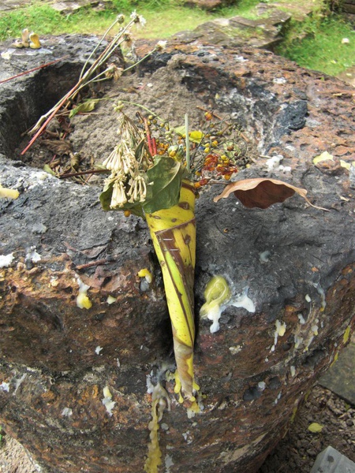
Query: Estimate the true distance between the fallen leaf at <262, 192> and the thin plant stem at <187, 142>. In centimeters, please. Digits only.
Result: 9.6
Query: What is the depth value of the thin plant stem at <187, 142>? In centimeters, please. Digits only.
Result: 81.0
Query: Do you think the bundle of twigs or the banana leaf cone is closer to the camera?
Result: banana leaf cone
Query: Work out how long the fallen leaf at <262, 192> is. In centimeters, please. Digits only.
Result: 11.9
